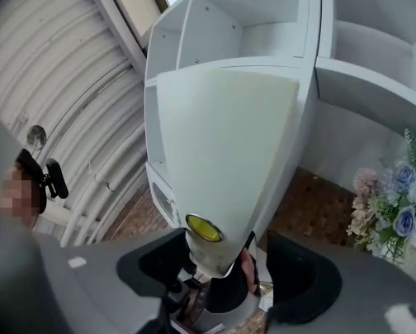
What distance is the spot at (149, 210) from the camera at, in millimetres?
1093 mm

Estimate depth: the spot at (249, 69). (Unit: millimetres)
156 mm

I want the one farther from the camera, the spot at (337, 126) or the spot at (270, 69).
the spot at (337, 126)

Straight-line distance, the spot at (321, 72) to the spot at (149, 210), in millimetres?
1325 mm

